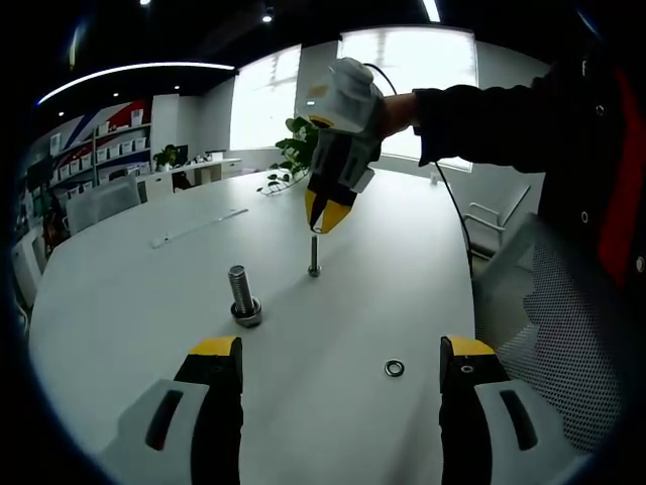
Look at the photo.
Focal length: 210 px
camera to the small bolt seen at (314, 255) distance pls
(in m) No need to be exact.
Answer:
0.30
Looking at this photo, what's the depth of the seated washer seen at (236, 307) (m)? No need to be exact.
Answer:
0.21
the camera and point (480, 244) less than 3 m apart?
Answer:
Yes
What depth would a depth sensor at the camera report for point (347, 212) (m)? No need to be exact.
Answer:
0.25
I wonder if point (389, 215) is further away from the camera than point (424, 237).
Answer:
Yes
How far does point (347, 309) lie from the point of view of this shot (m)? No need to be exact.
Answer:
0.25
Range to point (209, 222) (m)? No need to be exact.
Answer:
0.47
